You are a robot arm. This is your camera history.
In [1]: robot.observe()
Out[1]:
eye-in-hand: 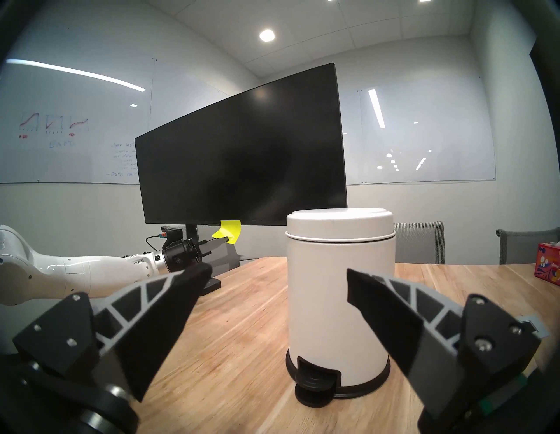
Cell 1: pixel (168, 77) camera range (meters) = 1.94
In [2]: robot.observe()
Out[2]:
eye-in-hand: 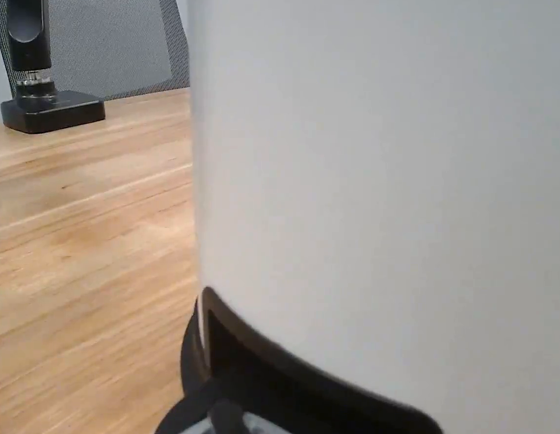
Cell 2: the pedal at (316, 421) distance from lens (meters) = 0.10
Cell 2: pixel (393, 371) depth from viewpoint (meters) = 0.09
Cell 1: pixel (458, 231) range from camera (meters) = 2.13
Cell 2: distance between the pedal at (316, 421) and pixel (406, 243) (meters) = 0.05
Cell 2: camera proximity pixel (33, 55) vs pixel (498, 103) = pixel (498, 103)
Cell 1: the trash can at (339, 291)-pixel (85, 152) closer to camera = trash can at (339, 291)
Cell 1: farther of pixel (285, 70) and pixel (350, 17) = pixel (285, 70)
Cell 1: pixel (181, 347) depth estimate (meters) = 0.40
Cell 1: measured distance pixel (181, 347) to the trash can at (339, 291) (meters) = 0.35
